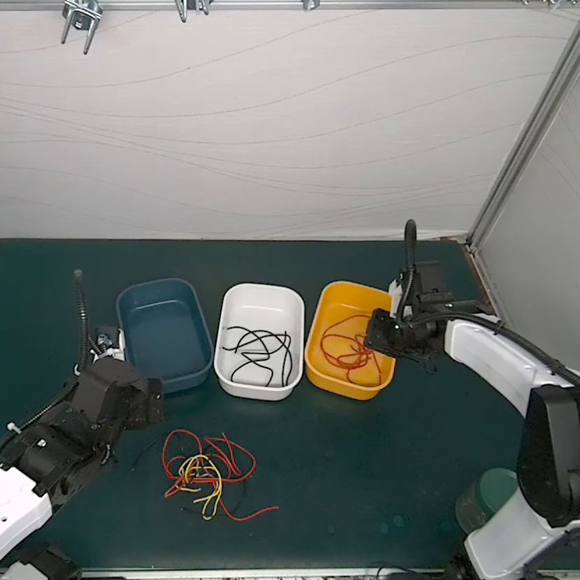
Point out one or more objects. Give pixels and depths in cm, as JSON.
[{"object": "black cable", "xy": [256, 346], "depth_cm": 104.2}]
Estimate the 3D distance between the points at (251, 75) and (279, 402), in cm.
60.7
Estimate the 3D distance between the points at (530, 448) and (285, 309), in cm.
60.3
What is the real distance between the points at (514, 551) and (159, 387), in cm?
47.1
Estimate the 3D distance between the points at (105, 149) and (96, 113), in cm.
8.2
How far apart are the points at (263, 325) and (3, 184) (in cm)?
65.6
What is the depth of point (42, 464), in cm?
53.4
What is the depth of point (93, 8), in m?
0.811
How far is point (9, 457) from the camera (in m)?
0.533
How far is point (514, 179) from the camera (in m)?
1.111
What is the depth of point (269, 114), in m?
0.997
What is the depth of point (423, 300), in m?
0.749
